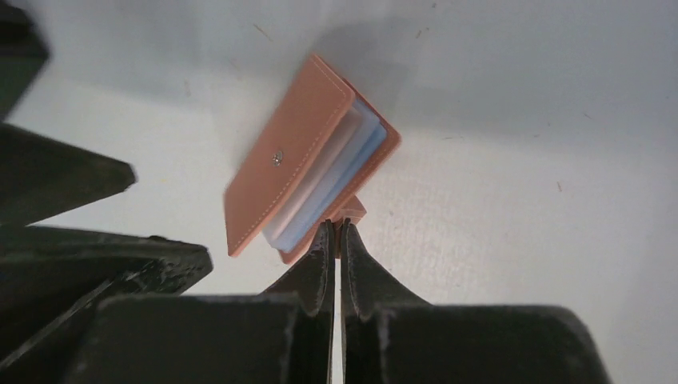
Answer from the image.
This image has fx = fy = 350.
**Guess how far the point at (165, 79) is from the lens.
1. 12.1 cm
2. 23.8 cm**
2

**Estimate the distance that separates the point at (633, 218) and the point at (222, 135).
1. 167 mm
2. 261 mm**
2

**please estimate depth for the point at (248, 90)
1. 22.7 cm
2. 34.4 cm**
1

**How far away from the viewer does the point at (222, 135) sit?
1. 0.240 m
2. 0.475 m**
1

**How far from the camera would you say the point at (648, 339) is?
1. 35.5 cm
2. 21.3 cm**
2

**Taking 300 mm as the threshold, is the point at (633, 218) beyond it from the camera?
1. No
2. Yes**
1

